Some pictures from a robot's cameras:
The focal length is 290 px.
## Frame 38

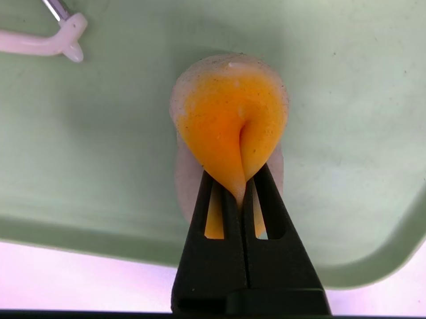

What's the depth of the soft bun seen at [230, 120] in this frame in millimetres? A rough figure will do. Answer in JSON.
{"estimate_mm": 95}
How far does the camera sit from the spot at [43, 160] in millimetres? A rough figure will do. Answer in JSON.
{"estimate_mm": 141}
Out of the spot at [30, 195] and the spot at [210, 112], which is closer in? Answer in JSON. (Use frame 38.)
{"estimate": "spot at [210, 112]"}
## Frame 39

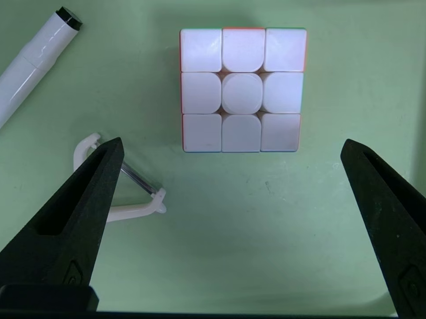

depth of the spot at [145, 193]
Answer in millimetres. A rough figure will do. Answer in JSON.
{"estimate_mm": 200}
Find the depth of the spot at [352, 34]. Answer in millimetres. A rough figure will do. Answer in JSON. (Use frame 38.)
{"estimate_mm": 117}
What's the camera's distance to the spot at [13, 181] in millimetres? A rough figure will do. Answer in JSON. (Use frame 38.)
{"estimate_mm": 147}
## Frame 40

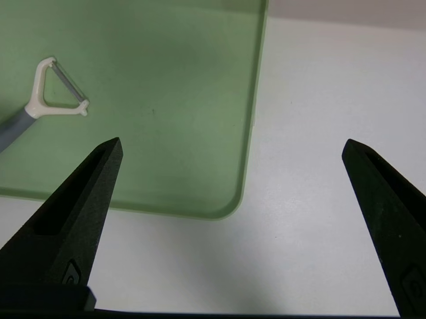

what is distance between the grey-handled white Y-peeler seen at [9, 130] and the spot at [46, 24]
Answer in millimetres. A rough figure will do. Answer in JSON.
{"estimate_mm": 121}
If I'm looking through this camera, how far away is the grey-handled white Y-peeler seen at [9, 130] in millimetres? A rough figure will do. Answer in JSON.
{"estimate_mm": 304}
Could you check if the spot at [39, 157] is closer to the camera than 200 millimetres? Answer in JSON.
{"estimate": false}
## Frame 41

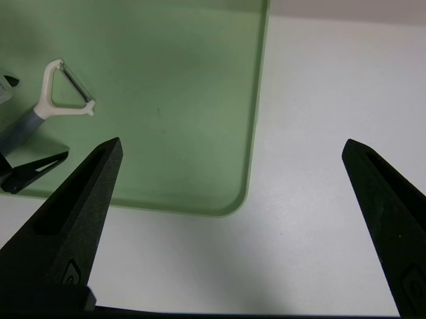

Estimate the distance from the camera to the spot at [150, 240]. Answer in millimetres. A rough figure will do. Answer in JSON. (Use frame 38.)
{"estimate_mm": 168}
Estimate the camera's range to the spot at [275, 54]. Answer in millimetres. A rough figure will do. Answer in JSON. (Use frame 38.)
{"estimate_mm": 120}
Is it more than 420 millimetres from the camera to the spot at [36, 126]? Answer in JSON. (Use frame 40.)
{"estimate": false}
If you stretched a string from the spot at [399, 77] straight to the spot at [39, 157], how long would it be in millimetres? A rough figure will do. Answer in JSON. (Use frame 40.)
{"estimate_mm": 413}
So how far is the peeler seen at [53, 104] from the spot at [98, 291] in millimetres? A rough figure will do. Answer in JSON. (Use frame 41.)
{"estimate_mm": 237}
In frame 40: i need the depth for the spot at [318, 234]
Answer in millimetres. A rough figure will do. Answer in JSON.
{"estimate_mm": 343}
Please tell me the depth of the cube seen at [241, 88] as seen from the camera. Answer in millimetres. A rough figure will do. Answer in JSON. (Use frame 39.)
{"estimate_mm": 135}
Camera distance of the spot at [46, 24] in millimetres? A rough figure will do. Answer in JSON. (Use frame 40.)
{"estimate_mm": 303}
